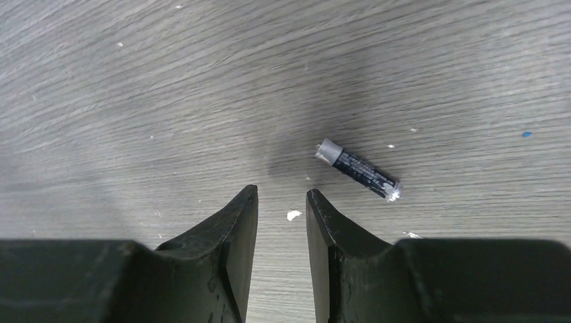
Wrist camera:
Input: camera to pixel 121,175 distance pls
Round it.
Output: The camera is 20 cm from pixel 121,175.
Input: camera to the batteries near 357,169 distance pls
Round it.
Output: Maybe 14 cm.
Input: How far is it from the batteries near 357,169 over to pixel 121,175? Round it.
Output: About 16 cm apart.
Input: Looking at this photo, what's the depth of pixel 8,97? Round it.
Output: Roughly 21 cm from the viewpoint.
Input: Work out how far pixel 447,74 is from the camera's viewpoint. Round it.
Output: It's 11 cm away.
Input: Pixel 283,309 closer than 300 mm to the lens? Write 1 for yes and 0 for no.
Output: 1
